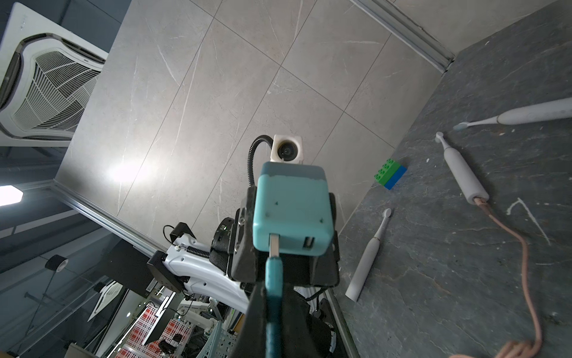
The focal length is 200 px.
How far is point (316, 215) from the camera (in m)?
0.103
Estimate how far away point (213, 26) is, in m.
0.630
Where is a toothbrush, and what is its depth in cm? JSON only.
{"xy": [370, 252], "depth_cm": 44.1}
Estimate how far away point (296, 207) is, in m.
0.105
